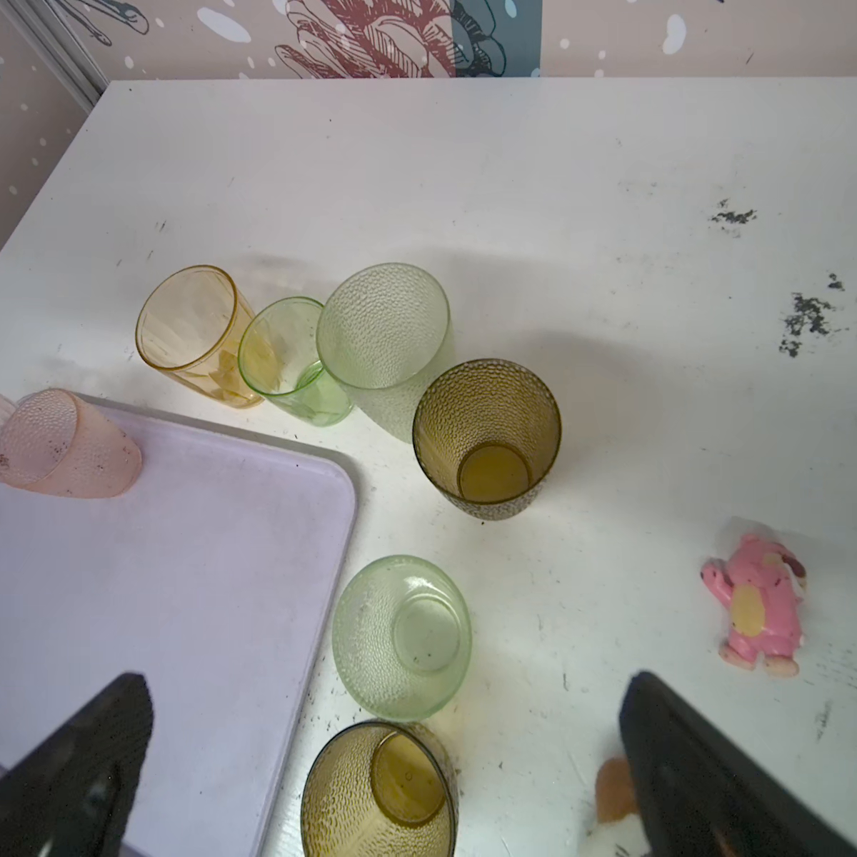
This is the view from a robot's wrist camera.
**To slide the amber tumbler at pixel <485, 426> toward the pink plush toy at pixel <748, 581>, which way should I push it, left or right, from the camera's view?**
right

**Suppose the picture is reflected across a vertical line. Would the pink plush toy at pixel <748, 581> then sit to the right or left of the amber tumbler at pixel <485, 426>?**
left

